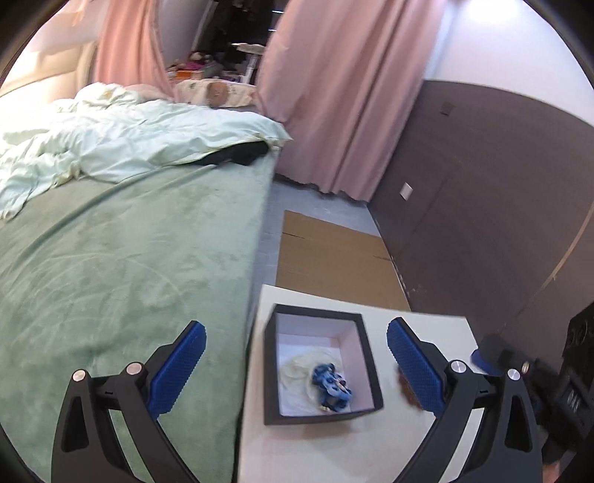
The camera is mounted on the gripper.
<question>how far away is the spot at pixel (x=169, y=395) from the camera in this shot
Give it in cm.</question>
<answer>About 6.5 cm from the camera.</answer>
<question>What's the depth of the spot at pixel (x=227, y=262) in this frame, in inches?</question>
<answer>Maybe 13.4 in.</answer>
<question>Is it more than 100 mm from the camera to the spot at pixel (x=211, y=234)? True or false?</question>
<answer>true</answer>
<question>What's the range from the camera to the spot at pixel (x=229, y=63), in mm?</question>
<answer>Maybe 1807 mm.</answer>
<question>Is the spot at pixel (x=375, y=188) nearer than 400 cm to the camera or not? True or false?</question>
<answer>true</answer>
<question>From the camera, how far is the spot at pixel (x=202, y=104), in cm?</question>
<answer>The depth is 128.9 cm.</answer>
